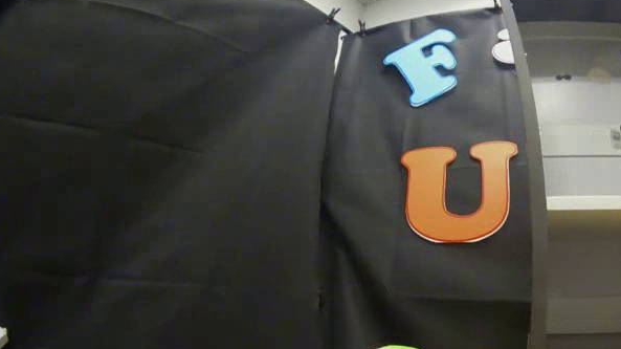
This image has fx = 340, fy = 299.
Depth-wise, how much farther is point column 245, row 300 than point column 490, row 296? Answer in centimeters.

17.9 centimeters

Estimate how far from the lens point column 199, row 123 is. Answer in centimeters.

81.7 centimeters

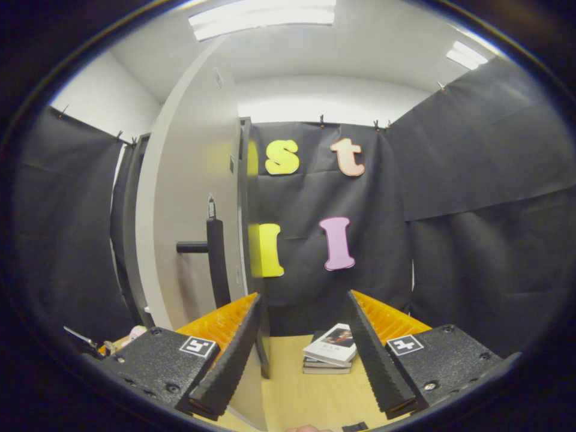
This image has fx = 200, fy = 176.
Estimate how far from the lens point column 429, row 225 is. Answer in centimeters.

98.8 centimeters

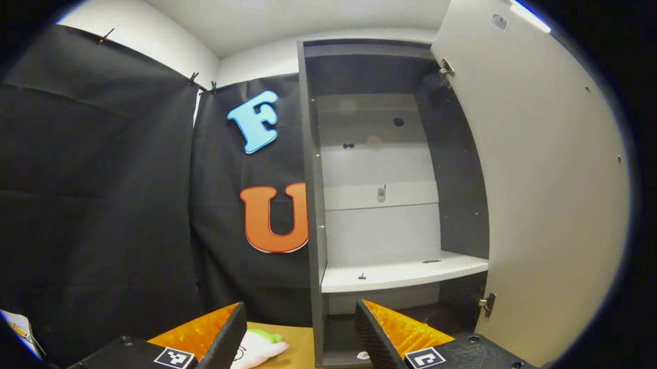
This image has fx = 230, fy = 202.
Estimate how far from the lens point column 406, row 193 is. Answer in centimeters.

60.0 centimeters

